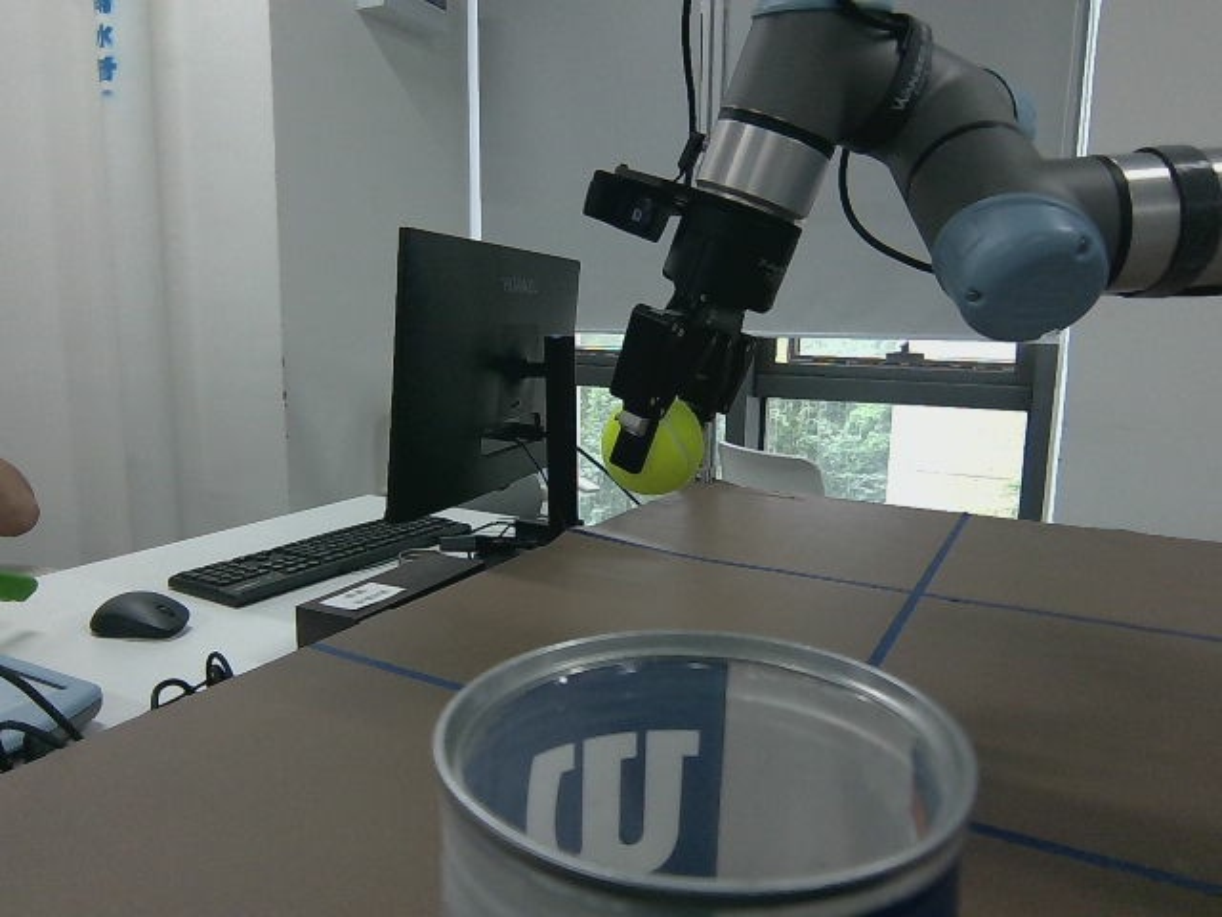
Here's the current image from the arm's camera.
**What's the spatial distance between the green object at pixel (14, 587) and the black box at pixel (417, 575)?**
roughly 43.2 cm

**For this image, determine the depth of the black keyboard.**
113.6 cm.

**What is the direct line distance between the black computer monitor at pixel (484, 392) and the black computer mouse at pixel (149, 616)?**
They're about 45.3 cm apart.

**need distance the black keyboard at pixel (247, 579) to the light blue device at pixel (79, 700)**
38.5 cm or so.

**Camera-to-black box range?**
101.1 cm.

